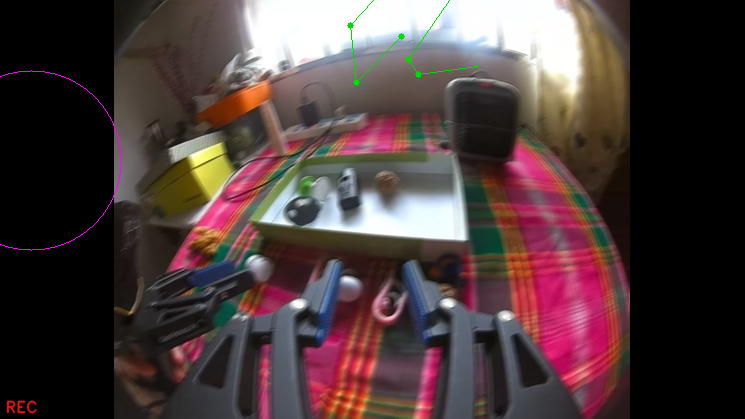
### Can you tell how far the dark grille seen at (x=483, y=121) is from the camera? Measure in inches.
8.9 in

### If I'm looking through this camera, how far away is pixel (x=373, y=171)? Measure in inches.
11.4 in

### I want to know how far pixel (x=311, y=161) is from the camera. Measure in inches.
12.0 in

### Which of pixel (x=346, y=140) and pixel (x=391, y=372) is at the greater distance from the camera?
Pixel (x=346, y=140)

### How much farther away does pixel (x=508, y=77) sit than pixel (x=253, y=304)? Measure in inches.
8.3 in

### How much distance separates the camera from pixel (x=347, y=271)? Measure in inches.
6.9 in

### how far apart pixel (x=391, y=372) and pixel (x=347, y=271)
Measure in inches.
3.8 in

